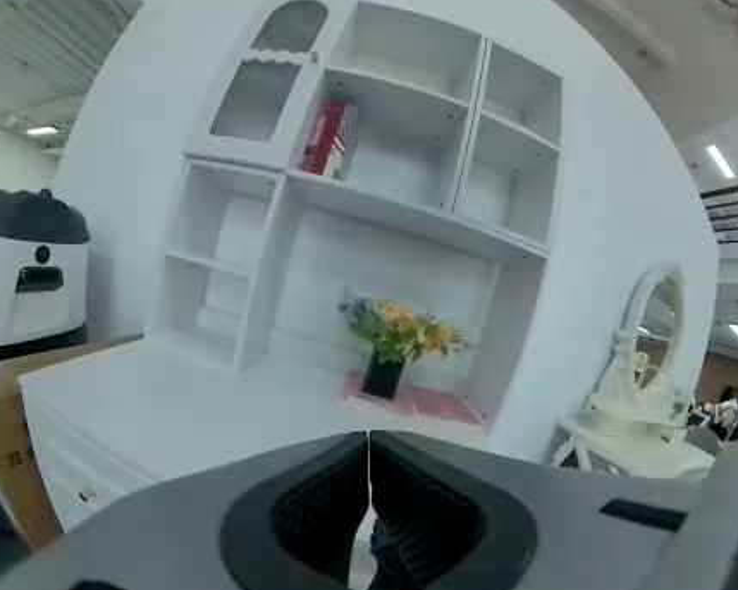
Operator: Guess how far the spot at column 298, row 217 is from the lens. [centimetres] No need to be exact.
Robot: About 79 cm
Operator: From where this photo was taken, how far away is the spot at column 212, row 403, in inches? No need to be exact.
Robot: About 17 in
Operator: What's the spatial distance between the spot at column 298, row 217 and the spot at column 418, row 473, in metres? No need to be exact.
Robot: About 0.81 m
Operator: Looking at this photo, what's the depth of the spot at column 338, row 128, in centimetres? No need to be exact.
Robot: About 65 cm
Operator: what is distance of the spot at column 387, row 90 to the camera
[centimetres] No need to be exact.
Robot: About 61 cm
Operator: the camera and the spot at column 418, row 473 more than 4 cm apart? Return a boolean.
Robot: True
